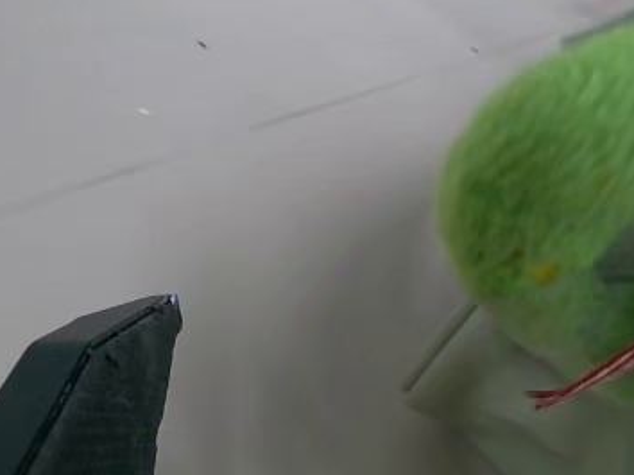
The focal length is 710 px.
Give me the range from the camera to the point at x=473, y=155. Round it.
Estimated at 10 centimeters.

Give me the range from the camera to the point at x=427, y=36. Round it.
Estimated at 39 centimeters.

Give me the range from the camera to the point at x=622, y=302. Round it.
Estimated at 10 centimeters.

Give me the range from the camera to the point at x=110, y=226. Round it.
Estimated at 22 centimeters.

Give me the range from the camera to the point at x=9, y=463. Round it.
Estimated at 6 centimeters.

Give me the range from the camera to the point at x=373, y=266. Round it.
Estimated at 23 centimeters.

